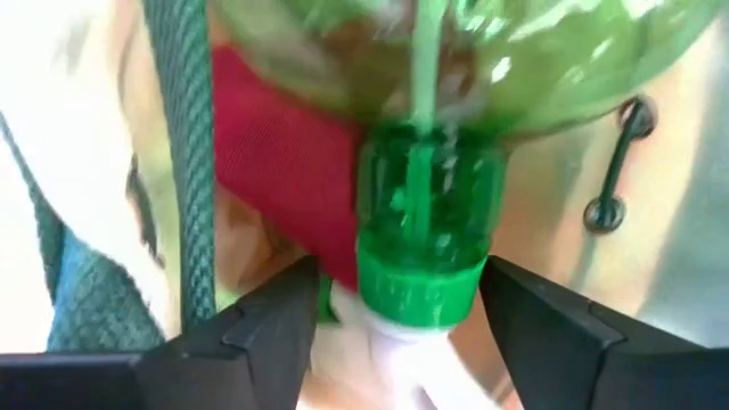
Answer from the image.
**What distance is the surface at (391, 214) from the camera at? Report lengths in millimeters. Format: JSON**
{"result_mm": 83}

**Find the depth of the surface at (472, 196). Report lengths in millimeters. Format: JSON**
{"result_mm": 82}

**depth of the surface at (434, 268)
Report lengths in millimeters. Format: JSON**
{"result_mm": 84}

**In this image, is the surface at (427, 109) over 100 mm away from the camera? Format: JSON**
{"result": false}

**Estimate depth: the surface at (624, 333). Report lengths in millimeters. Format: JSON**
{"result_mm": 61}

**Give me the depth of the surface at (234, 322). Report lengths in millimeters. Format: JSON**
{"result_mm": 65}

